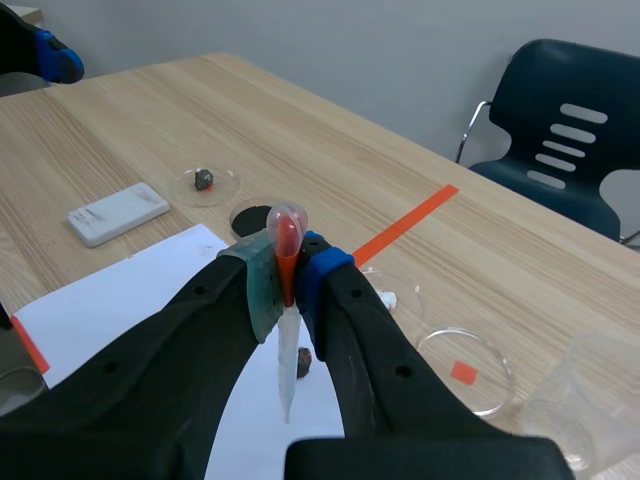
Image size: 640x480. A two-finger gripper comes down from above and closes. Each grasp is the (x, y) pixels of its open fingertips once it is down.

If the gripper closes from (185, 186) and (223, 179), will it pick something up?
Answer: Yes

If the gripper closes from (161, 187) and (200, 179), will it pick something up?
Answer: No

